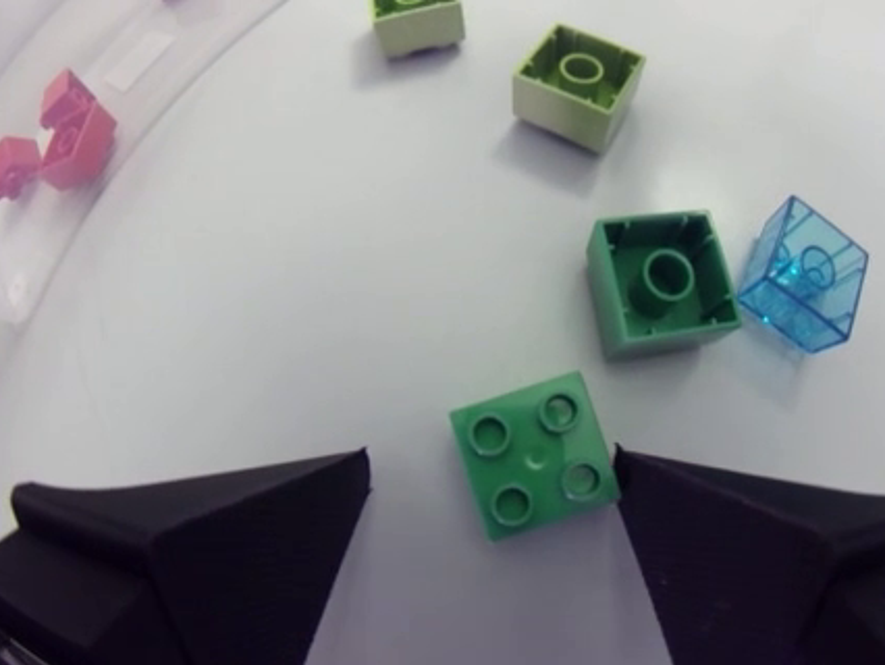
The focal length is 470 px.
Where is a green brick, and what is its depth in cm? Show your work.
Location: (534, 451)
Opposite edges: (468, 478), (601, 434)
Apparent span = sqrt((601 - 468)^2 + (478 - 434)^2) = 140 px
Real span: about 3.1 cm
Depth = focal length * real span / apparent span = 470 * 3.1 / 140 = 10.4 cm
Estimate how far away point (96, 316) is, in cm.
13.6
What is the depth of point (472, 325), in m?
0.128
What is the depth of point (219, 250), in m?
0.139
